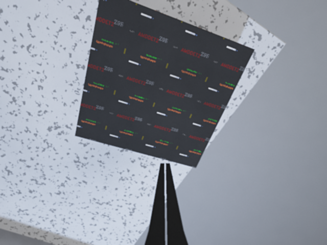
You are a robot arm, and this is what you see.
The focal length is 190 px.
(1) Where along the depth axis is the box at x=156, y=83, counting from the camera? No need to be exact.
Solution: 26 cm.
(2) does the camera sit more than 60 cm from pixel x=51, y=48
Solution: No.
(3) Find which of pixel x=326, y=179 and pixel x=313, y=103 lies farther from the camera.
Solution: Pixel x=326, y=179.
